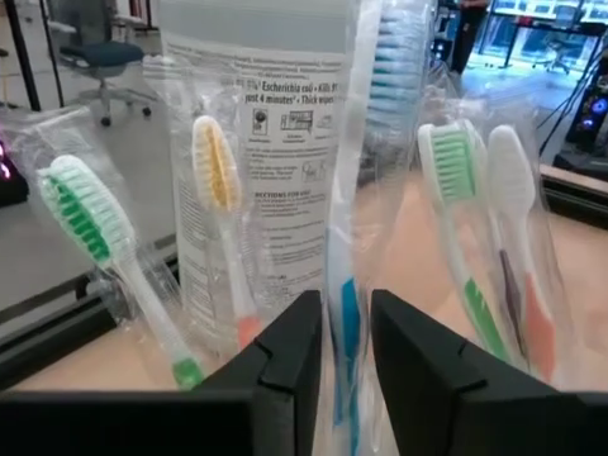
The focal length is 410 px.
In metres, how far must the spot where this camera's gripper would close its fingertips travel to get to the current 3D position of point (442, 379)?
0.048

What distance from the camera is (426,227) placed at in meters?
0.427

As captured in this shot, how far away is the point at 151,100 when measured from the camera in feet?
11.772

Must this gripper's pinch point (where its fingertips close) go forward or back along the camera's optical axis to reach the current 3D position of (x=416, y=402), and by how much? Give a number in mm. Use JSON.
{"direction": "back", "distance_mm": 36}

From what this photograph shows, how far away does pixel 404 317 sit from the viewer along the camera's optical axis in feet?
0.282

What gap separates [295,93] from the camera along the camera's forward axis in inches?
6.91

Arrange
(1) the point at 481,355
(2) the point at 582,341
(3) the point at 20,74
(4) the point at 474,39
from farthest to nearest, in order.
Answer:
1. (4) the point at 474,39
2. (3) the point at 20,74
3. (2) the point at 582,341
4. (1) the point at 481,355

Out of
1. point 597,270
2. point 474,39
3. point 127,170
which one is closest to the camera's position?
point 597,270

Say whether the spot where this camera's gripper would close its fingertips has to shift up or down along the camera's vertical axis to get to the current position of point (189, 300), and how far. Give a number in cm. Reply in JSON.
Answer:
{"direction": "down", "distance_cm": 2.5}

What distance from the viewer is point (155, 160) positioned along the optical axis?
2588 millimetres

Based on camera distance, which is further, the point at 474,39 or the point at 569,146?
the point at 474,39

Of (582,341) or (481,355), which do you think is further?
(582,341)

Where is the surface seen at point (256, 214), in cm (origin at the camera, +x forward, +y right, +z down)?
(20.2, -2.3, -0.6)

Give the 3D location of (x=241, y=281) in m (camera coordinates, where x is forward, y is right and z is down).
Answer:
(0.125, -0.019, 0.016)

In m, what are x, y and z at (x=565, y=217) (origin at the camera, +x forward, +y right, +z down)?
(0.475, 0.306, -0.013)

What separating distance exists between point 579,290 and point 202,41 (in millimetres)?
359

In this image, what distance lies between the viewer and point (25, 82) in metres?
2.692

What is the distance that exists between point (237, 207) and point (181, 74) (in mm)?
92

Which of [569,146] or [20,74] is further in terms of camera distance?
[569,146]

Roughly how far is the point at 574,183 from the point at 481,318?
1.511ft

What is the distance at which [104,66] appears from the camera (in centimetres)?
295.6

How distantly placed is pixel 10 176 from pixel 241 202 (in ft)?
7.583

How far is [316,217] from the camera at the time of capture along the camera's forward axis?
21.6cm

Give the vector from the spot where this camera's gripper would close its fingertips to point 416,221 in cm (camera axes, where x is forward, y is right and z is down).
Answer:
(32.7, 10.8, -2.7)

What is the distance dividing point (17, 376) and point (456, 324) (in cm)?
28.3

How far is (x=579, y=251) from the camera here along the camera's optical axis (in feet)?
1.341

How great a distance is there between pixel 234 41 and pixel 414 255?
0.271 m
